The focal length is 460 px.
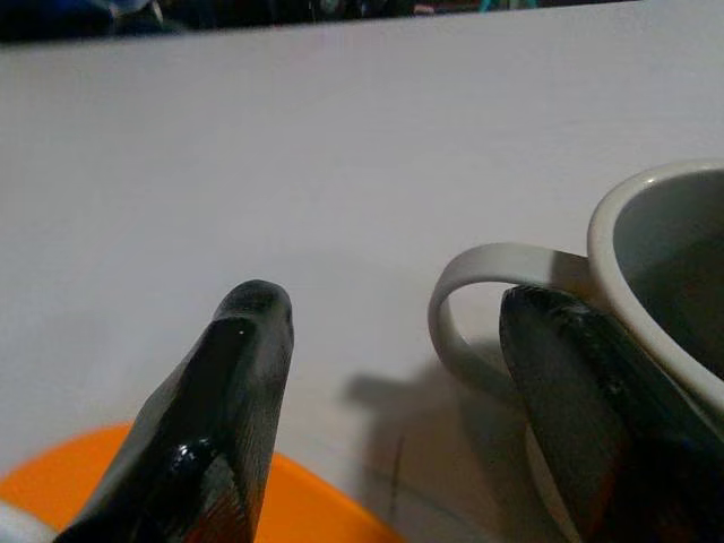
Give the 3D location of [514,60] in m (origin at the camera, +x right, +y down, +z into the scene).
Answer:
(0.111, -0.151, 0.334)

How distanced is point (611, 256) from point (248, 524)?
0.274ft

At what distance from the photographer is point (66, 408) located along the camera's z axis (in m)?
0.167

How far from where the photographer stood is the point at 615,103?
278mm

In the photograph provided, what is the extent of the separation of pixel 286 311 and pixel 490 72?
0.289m

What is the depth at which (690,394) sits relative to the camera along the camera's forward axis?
0.234 ft

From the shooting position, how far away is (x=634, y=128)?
0.845ft

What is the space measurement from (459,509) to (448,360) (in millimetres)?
42

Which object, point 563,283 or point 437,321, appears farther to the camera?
point 437,321

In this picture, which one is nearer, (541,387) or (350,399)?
(541,387)

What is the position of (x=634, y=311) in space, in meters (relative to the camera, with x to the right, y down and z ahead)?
(0.048, 0.008, 0.080)

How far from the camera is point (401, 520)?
0.432ft

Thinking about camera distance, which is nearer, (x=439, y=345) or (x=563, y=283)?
(x=563, y=283)

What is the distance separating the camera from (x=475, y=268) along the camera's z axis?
109mm

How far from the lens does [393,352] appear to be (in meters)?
0.171

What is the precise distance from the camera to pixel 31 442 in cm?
15.9

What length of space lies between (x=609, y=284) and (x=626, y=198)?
3.1 centimetres

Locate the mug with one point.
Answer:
(635, 273)
